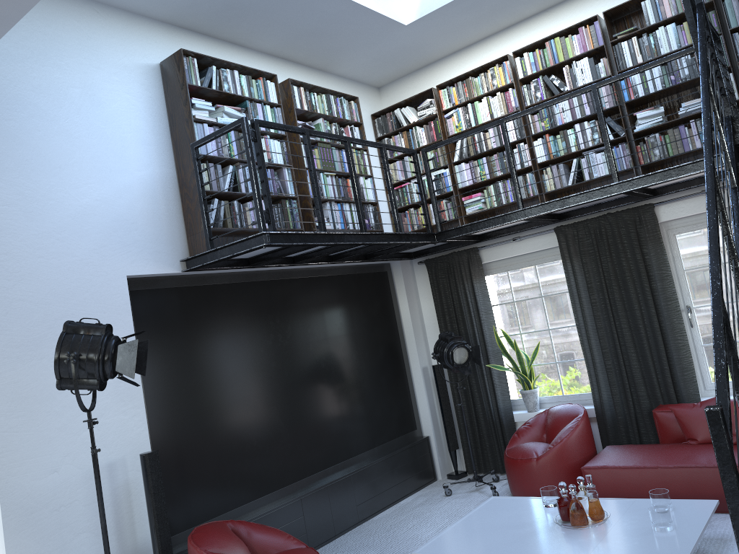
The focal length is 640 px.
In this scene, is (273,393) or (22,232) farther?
(273,393)

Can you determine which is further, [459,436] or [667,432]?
[459,436]

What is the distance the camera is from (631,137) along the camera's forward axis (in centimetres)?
577

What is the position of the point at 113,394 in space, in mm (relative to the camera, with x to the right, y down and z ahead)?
(-1705, 957, 4261)

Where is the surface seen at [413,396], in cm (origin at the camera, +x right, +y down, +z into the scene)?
(49, 160, 705)

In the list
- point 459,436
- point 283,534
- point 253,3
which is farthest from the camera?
point 459,436

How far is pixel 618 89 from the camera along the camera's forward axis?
19.0 ft

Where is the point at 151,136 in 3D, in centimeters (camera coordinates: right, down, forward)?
(-168, -89, 495)

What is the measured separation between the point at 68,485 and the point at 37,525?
264 mm

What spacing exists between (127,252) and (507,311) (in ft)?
13.1

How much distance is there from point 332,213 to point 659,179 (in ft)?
9.28

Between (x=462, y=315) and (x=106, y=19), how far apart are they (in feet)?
14.4

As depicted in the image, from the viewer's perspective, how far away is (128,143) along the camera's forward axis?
15.7 ft

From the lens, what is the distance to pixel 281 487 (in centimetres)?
535

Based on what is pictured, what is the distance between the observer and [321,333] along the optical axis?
6.13 meters

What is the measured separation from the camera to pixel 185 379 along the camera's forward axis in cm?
485

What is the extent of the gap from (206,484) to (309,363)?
1485 millimetres

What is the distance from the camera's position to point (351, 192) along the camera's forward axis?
6.37 meters

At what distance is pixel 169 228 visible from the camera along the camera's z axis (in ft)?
16.1

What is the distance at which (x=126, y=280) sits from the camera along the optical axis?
452 cm

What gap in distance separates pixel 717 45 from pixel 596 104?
0.93 meters

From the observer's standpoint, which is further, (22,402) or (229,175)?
(229,175)

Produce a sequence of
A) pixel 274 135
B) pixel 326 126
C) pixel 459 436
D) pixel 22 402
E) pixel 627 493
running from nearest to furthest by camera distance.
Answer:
1. pixel 22 402
2. pixel 627 493
3. pixel 274 135
4. pixel 326 126
5. pixel 459 436
